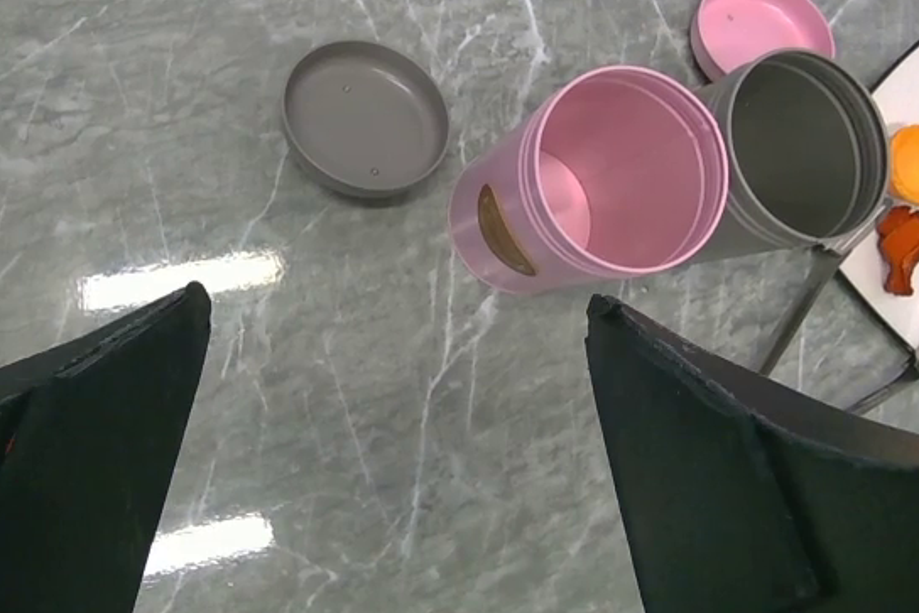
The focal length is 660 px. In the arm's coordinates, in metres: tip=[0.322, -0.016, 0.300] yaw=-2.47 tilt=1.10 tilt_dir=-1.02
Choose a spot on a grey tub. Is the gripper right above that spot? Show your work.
Grey tub: pixel (804, 149)
Where the gripper would land: (312, 343)
Gap right in the image ≈ 0.284 m
Gap up in the image ≈ 0.118 m
Image right, in the arm's axes = (cos(yaw), sin(yaw)) = (cos(-2.47), sin(-2.47)) = (-0.783, -0.622)
Image up, in the arm's axes = (-sin(yaw), cos(yaw)) = (0.622, -0.783)
Move = gap right × image right + gap up × image up = 0.284 × (-0.783, -0.622) + 0.118 × (0.622, -0.783) = (-0.149, -0.269) m
Goal = tip + move = (0.322, -0.016) + (-0.149, -0.269) = (0.173, -0.285) m
Length of the move = √((-0.149)² + (-0.269)²) = 0.308 m
Lined up (within 0.02 m)? 0.308 ≥ 0.02, so no
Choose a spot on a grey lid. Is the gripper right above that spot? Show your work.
Grey lid: pixel (365, 122)
Where the gripper would land: (312, 343)
Gap right in the image ≈ 0.028 m
Gap up in the image ≈ 0.146 m
Image right, in the arm's axes = (cos(yaw), sin(yaw)) = (cos(-2.47), sin(-2.47)) = (-0.783, -0.622)
Image up, in the arm's axes = (-sin(yaw), cos(yaw)) = (0.622, -0.783)
Move = gap right × image right + gap up × image up = 0.028 × (-0.783, -0.622) + 0.146 × (0.622, -0.783) = (0.069, -0.132) m
Goal = tip + move = (0.322, -0.016) + (0.069, -0.132) = (0.391, -0.148) m
Length of the move = √(0.069² + (-0.132)²) = 0.149 m
Lined up (within 0.02 m)? 0.149 ≥ 0.02, so no
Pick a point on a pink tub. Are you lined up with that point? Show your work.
Pink tub: pixel (610, 181)
Where the gripper would land: (312, 343)
Gap right in the image ≈ 0.189 m
Gap up in the image ≈ 0.108 m
Image right, in the arm's axes = (cos(yaw), sin(yaw)) = (cos(-2.47), sin(-2.47)) = (-0.783, -0.622)
Image up, in the arm's axes = (-sin(yaw), cos(yaw)) = (0.622, -0.783)
Move = gap right × image right + gap up × image up = 0.189 × (-0.783, -0.622) + 0.108 × (0.622, -0.783) = (-0.081, -0.202) m
Goal = tip + move = (0.322, -0.016) + (-0.081, -0.202) = (0.241, -0.218) m
Length of the move = √((-0.081)² + (-0.202)²) = 0.218 m
Lined up (within 0.02 m)? 0.218 ≥ 0.02, so no
